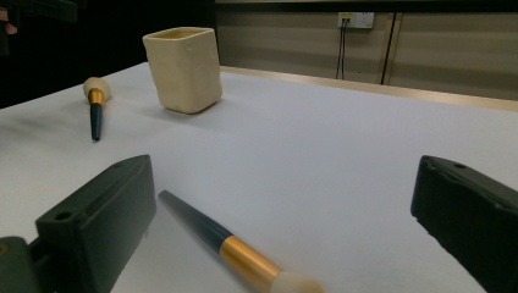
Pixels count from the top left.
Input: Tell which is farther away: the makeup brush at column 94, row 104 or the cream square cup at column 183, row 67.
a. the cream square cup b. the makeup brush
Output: b
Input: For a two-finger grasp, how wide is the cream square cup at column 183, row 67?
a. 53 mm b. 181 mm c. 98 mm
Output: c
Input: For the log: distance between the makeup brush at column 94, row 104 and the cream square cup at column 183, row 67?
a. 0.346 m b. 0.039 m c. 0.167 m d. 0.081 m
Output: c
